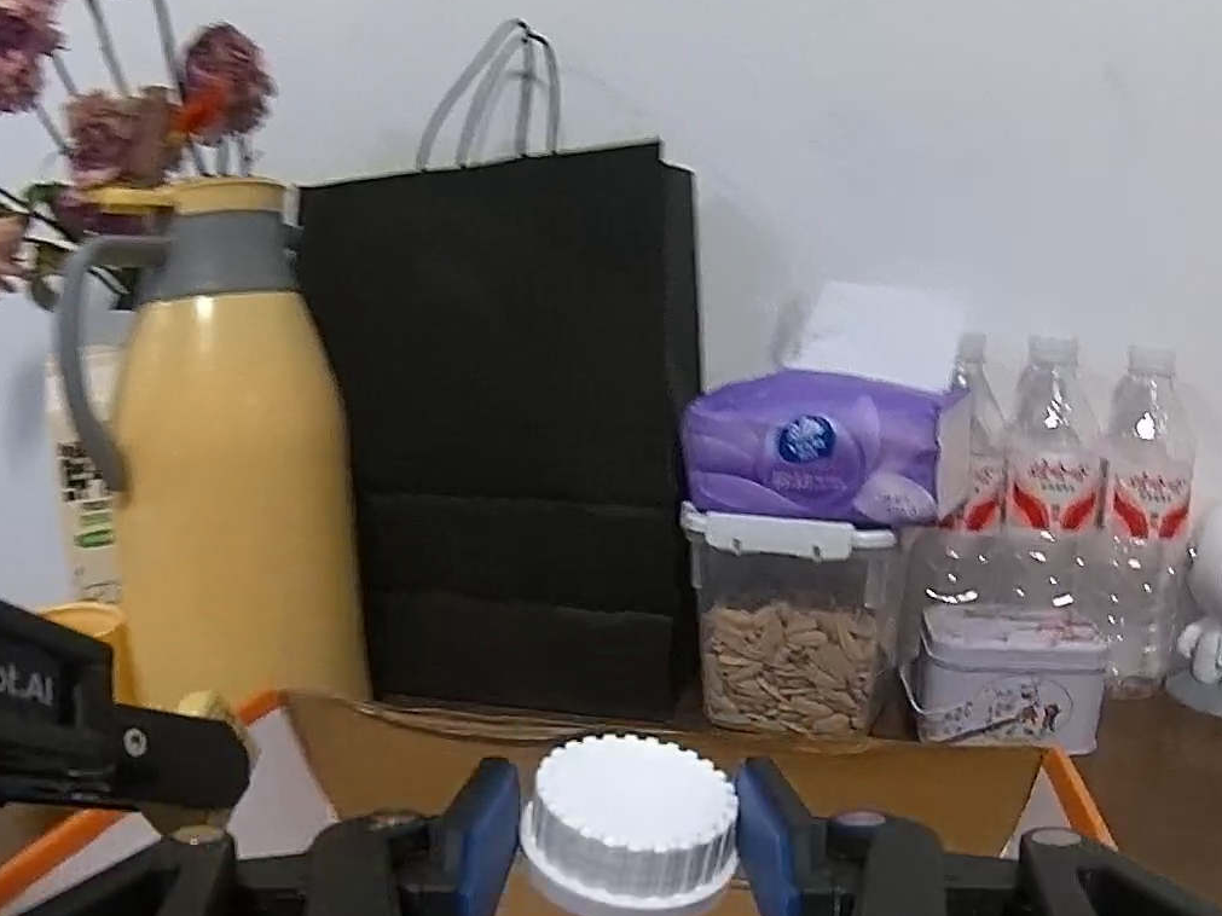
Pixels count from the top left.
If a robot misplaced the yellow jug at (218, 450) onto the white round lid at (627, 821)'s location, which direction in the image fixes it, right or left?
Left
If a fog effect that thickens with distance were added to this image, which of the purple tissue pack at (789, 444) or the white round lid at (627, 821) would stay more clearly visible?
The white round lid
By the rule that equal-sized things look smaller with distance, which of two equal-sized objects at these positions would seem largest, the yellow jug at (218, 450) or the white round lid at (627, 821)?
The white round lid
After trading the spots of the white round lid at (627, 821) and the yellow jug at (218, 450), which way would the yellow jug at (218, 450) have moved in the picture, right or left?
Right
